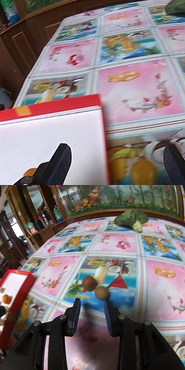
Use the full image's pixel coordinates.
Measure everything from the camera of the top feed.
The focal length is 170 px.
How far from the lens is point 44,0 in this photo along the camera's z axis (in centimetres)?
122.7

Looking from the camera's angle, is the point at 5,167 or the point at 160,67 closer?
the point at 5,167

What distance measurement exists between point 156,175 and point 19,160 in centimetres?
17.8

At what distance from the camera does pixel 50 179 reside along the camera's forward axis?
79mm

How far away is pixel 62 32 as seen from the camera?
0.518 m

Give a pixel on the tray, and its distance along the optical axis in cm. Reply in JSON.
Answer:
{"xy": [102, 136], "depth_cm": 21.0}

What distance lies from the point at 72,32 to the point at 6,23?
3.777 feet

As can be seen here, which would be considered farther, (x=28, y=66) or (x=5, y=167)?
(x=28, y=66)

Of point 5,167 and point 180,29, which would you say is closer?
point 5,167

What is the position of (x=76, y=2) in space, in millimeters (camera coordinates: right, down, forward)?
(-140, -675, 1174)

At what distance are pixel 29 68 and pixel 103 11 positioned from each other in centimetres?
113.8

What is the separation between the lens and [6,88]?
1.619m

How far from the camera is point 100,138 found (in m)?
0.209

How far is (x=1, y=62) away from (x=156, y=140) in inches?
60.96

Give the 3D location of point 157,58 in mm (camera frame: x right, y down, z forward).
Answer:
(118, -64, 299)

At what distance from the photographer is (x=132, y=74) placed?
0.288 metres

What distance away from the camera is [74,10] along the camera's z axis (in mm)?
1216

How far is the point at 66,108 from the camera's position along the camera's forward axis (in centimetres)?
24.6
